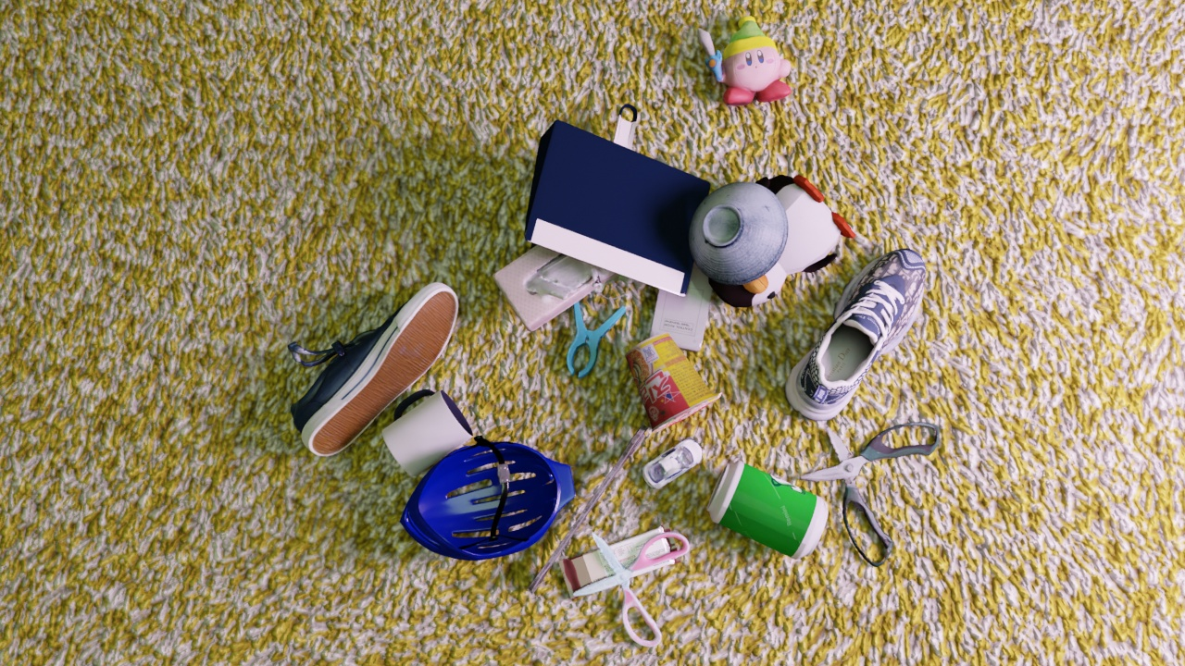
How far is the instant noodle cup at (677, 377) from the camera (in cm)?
114.3
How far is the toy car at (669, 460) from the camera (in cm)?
116.0
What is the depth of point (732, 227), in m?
1.06
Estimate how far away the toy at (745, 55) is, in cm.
123.0
